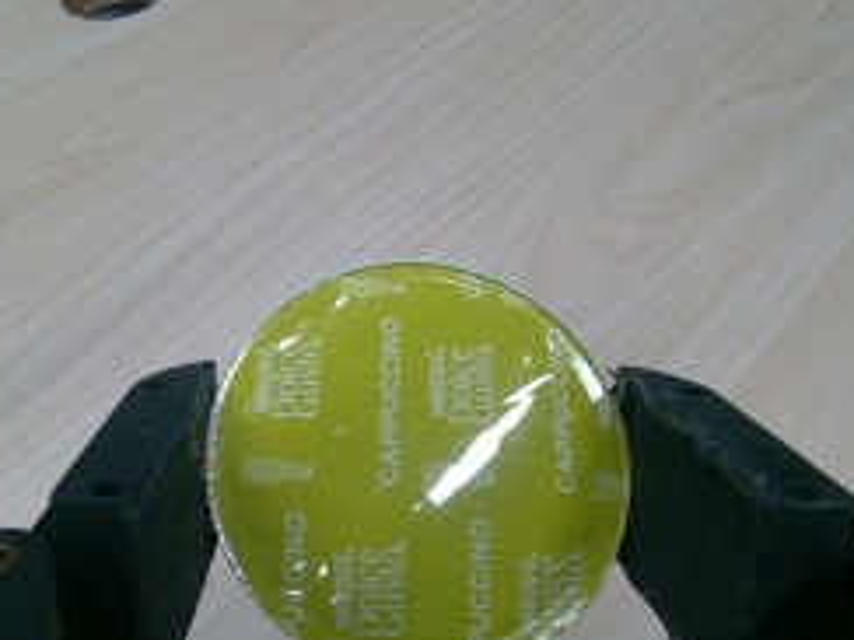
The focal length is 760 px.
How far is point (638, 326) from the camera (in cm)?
23.9
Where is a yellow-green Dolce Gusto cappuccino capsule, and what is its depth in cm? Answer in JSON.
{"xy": [418, 477], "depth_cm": 8.5}
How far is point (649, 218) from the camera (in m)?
0.266
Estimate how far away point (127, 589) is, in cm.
7.0
